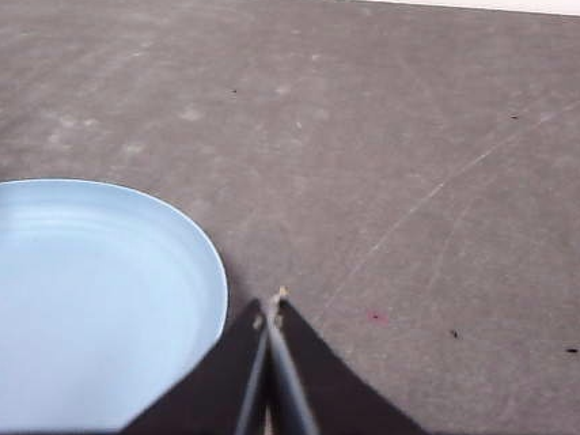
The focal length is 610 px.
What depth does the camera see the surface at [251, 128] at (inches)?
about 18.0 in

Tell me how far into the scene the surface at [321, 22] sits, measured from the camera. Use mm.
about 653 mm

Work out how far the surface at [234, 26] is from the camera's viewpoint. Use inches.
about 25.0 in

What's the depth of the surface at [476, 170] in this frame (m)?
about 0.417 m

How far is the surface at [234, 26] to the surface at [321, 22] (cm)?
about 9.4 cm

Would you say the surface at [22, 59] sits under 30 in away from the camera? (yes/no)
yes

